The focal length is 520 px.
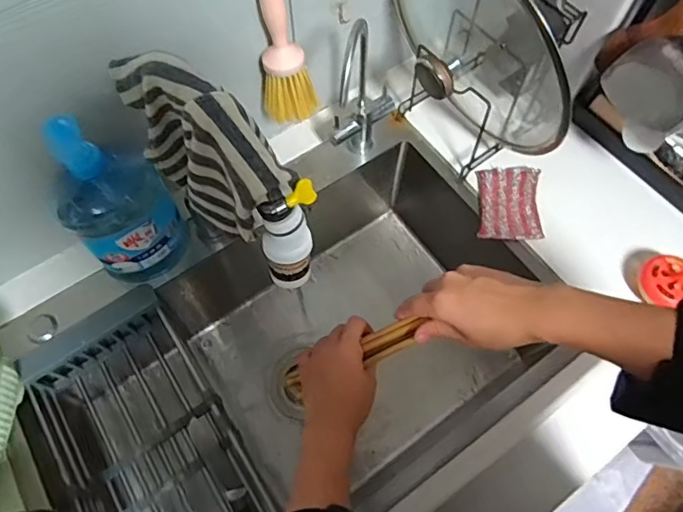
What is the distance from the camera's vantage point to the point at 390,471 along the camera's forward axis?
30.25 inches

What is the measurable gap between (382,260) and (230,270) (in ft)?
0.868

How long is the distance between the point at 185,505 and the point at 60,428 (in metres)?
0.187

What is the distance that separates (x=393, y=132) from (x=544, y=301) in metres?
0.448

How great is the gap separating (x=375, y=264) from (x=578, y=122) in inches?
15.39

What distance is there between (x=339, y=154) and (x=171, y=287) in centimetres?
35.2

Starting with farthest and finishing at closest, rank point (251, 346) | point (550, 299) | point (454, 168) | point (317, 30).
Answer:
point (251, 346)
point (454, 168)
point (317, 30)
point (550, 299)

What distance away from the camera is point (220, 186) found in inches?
16.94

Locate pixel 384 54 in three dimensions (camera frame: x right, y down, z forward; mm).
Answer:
(68, -322, 808)

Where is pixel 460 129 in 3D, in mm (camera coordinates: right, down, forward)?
(178, -193, 777)

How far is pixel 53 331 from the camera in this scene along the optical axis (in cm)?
66.9

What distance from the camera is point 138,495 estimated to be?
2.178 feet

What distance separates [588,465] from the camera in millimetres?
608

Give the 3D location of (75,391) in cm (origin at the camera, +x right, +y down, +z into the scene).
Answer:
(-37.9, 19.0, 74.7)

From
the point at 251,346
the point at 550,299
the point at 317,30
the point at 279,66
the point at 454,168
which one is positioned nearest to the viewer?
the point at 550,299

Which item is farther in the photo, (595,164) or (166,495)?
(595,164)

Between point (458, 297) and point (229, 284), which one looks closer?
point (458, 297)

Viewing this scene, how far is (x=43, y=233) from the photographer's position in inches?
27.29

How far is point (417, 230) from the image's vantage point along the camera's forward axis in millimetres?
908

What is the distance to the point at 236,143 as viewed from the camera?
381 mm

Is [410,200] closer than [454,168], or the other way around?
[454,168]

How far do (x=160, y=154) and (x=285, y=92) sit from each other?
0.745 feet

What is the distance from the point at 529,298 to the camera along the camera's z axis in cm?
42.5
